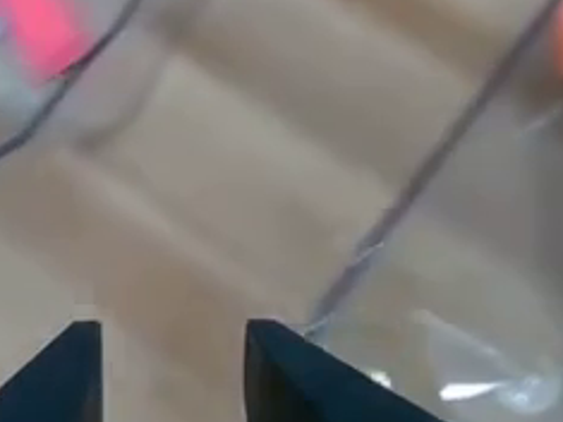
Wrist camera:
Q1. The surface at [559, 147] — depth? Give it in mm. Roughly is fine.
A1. 276 mm

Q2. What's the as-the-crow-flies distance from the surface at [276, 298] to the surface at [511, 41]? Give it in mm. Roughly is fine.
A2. 114 mm

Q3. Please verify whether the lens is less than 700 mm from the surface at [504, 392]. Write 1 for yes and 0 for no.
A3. 1

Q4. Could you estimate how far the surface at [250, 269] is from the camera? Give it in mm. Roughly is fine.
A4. 281 mm

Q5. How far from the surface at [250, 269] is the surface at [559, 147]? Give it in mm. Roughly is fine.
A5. 107 mm

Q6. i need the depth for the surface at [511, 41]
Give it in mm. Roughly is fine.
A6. 275 mm

